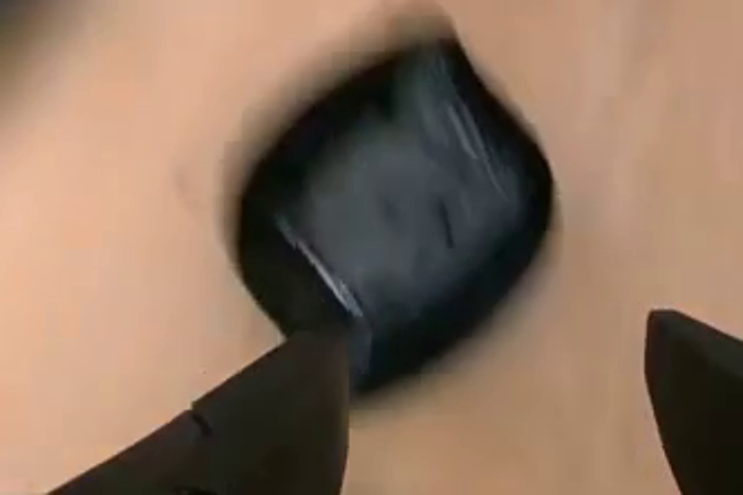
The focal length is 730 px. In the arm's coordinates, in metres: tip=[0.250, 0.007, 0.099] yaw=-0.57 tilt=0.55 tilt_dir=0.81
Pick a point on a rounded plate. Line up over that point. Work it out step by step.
Rounded plate: pixel (401, 204)
Where the gripper would land: (431, 343)
Offset right in the image: about -0.008 m
Offset up in the image: about 0.036 m
Image right, in the arm's axes = (cos(yaw), sin(yaw)) = (cos(-0.57), sin(-0.57)) = (0.842, -0.540)
Image up, in the arm's axes = (-sin(yaw), cos(yaw)) = (0.540, 0.842)
Move = offset right * image right + offset up * image up = -0.008 * (0.842, -0.540) + 0.036 * (0.540, 0.842) = (0.013, 0.035) m
New position = tip + move = (0.250, 0.007) + (0.013, 0.035) = (0.263, 0.042) m
Distance to move = sqrt(0.013^2 + 0.035^2) = 0.037 m
Lined up before the move (within 0.02 m)? 0.037 >= 0.02, so no
